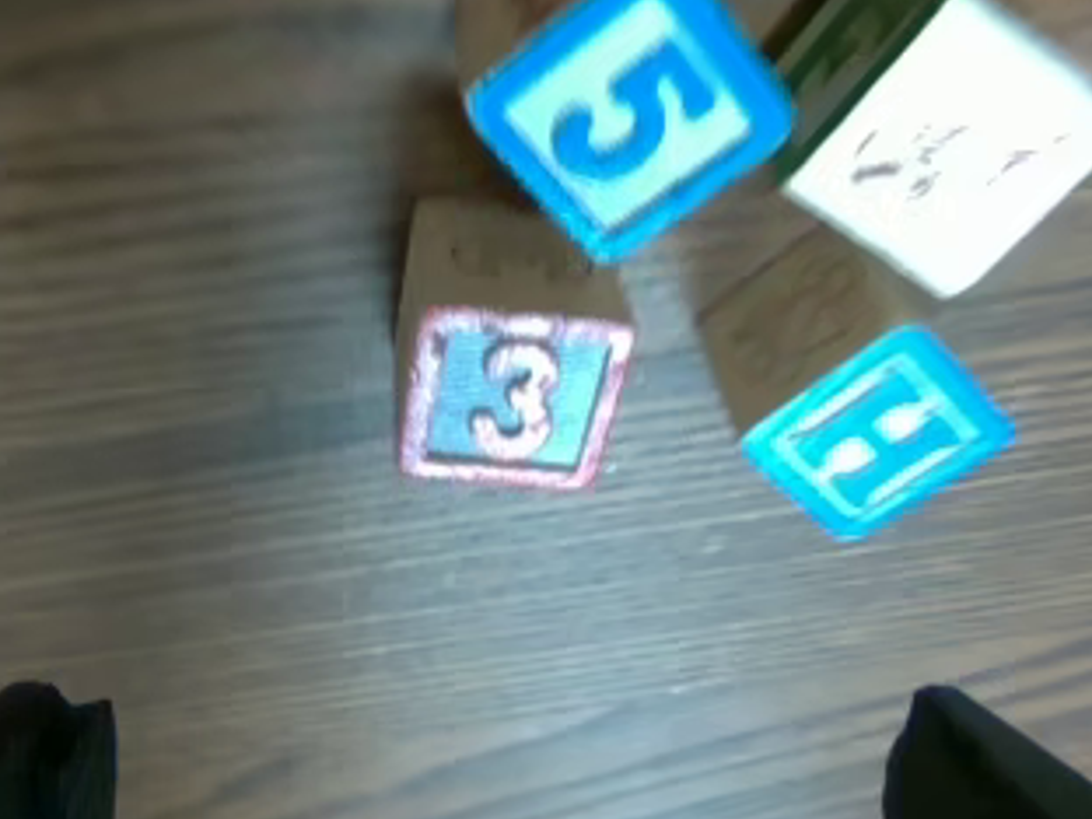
Measure the cream-white cube at pixel (957, 120) for me, longest side.
A: 45mm
B: 25mm
A

Estimate the cream-white cube at pixel (957, 120)'s real width, not how big it looks in the image. In mm, please.
31mm.

Before the grasp: does the blue cube at pixel (631, 113) fit within a 20mm grip aperture?
A: Yes
B: No
B

